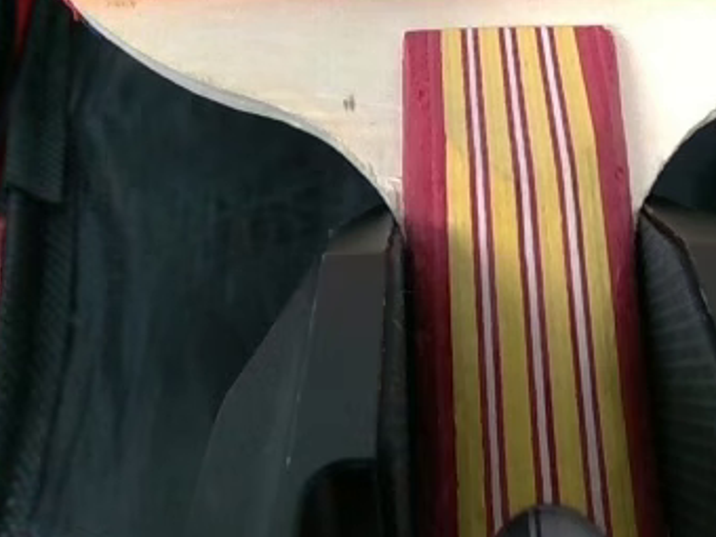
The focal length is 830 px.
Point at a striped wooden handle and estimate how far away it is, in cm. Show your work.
Position in the image: (540, 516)
Opposite edges: (418, 344), (639, 339)
Size in pixels = sqrt((639 - 418)^2 + (344 - 339)^2) = 221 px
Physical size: about 2.1 cm
Depth = focal length * physical size / size in pixels = 830 * 2.1 / 221 = 7.9 cm
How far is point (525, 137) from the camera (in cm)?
9.0
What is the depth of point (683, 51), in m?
0.10
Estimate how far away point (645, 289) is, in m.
0.08
